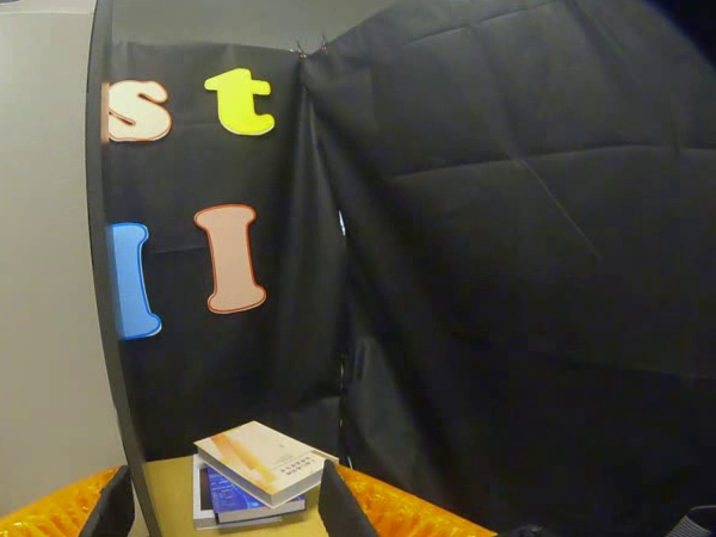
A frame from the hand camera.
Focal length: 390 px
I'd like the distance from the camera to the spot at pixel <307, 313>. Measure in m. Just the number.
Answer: 1.056
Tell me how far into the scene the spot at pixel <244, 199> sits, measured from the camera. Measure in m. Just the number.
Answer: 0.962
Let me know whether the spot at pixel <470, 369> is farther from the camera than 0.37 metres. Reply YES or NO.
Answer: YES.
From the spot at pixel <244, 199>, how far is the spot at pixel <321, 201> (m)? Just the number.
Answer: 0.233
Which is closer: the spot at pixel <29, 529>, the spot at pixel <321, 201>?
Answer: spot at pixel <29, 529>
